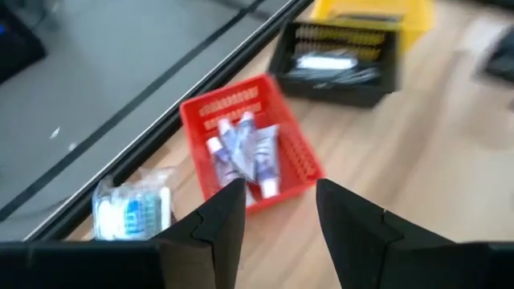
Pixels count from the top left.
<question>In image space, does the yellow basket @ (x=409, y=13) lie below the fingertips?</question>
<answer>No</answer>
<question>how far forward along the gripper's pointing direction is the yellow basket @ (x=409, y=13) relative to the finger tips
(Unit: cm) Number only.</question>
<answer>34</answer>
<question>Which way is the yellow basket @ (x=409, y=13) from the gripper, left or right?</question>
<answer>right</answer>
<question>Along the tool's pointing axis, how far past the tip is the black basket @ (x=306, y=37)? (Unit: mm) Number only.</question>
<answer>310</answer>
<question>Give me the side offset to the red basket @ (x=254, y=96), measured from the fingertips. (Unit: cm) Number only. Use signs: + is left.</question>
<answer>2</answer>
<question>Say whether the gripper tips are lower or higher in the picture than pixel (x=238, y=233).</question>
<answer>Higher</answer>
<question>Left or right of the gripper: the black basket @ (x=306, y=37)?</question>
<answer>right</answer>
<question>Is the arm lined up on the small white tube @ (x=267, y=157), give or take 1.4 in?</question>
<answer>No</answer>
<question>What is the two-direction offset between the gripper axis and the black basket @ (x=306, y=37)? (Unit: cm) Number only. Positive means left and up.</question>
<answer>-6, 8</answer>
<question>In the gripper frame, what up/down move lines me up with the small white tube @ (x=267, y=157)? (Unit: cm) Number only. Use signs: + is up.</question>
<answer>-6</answer>
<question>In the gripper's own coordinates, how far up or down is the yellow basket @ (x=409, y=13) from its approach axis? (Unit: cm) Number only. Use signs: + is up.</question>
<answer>11</answer>
